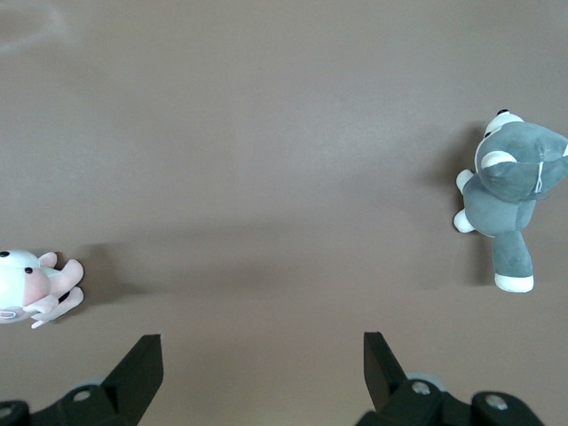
Tell me how far into the scene point [35, 213] sits, measured from the camera.
(A) 66.1 cm (B) 31.7 cm
-> (A) 66.1 cm
How far does point [35, 213] sit from point [175, 122]?
(A) 52.7 cm (B) 33.2 cm
-> (B) 33.2 cm
30 cm — is point [296, 147] closer than that to the camera?
(A) Yes (B) No
-> (B) No
Tell me how far into the scene point [500, 51] sits, measured from the camera.
(A) 26.9 cm (B) 58.3 cm (C) 126.1 cm (D) 272.9 cm
-> (B) 58.3 cm
Find out if point [480, 30] is farther than 40 cm from the camera
(A) Yes (B) No
-> (A) Yes
